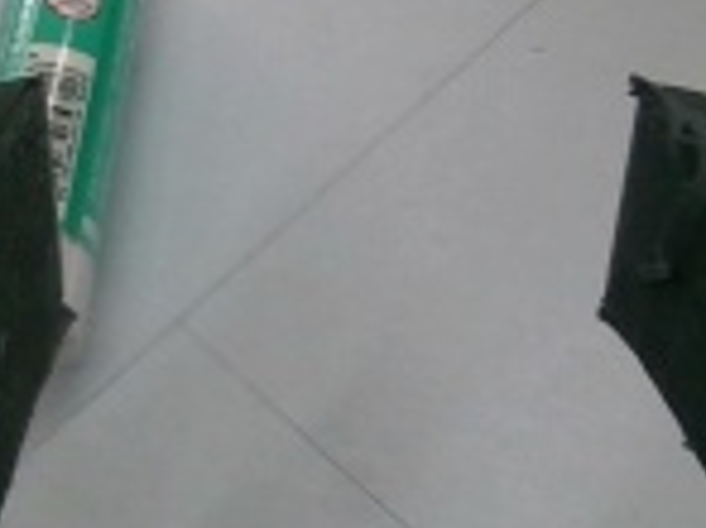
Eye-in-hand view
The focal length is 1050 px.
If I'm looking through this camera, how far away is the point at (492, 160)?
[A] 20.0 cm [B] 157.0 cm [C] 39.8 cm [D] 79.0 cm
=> [A] 20.0 cm
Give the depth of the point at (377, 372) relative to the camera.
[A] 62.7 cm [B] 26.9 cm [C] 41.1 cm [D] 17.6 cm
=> [D] 17.6 cm
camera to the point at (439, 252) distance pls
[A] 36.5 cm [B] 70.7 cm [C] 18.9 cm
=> [C] 18.9 cm
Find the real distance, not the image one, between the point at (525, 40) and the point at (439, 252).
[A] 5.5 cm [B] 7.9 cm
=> [A] 5.5 cm
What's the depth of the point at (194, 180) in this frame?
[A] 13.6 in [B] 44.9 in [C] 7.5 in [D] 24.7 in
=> [C] 7.5 in
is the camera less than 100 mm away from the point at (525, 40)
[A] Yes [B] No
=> [B] No
